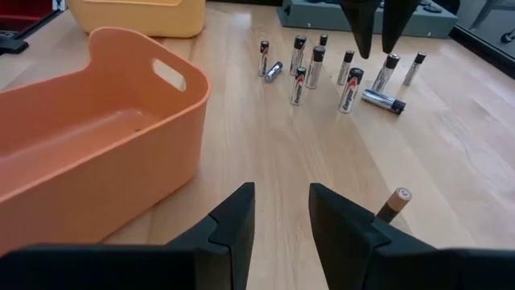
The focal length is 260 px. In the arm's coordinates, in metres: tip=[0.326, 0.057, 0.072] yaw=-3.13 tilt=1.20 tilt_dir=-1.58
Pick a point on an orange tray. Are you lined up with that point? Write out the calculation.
Orange tray: pixel (102, 126)
Going straight down, the gripper lands at: (272, 273)
Offset right in the image ≈ -0.155 m
Offset up in the image ≈ 0.124 m
Image right, in the arm's axes = (cos(yaw), sin(yaw)) = (cos(-3.13), sin(-3.13)) = (-1.000, -0.012)
Image up, in the arm's axes = (-sin(yaw), cos(yaw)) = (0.012, -1.000)
Move = offset right × image right + offset up × image up = -0.155 × (-1.000, -0.012) + 0.124 × (0.012, -1.000) = (0.156, -0.122) m
Goal = tip + move = (0.326, 0.057) + (0.156, -0.122) = (0.482, -0.065) m
Length of the move = √(0.156² + (-0.122)²) = 0.198 m
Lined up (within 0.02 m)? 0.198 ≥ 0.02, so no
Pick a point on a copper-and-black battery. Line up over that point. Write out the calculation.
Copper-and-black battery: pixel (265, 44)
Going straight down, the gripper lands at: (272, 273)
Offset right in the image ≈ -0.001 m
Offset up in the image ≈ 0.245 m
Image right, in the arm's axes = (cos(yaw), sin(yaw)) = (cos(-3.13), sin(-3.13)) = (-1.000, -0.012)
Image up, in the arm's axes = (-sin(yaw), cos(yaw)) = (0.012, -1.000)
Move = offset right × image right + offset up × image up = -0.001 × (-1.000, -0.012) + 0.245 × (0.012, -1.000) = (0.004, -0.245) m
Goal = tip + move = (0.326, 0.057) + (0.004, -0.245) = (0.330, -0.188) m
Length of the move = √(0.004² + (-0.245)²) = 0.245 m
Already lined up (within 0.02 m)? 0.245 ≥ 0.02, so no
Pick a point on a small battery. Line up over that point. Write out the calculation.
Small battery: pixel (319, 51)
Going straight down, the gripper lands at: (272, 273)
Offset right in the image ≈ 0.059 m
Offset up in the image ≈ 0.225 m
Image right, in the arm's axes = (cos(yaw), sin(yaw)) = (cos(-3.13), sin(-3.13)) = (-1.000, -0.012)
Image up, in the arm's axes = (-sin(yaw), cos(yaw)) = (0.012, -1.000)
Move = offset right × image right + offset up × image up = 0.059 × (-1.000, -0.012) + 0.225 × (0.012, -1.000) = (-0.056, -0.226) m
Goal = tip + move = (0.326, 0.057) + (-0.056, -0.226) = (0.270, -0.169) m
Length of the move = √((-0.056)² + (-0.226)²) = 0.233 m
Already lined up (within 0.02 m)? 0.233 ≥ 0.02, so no
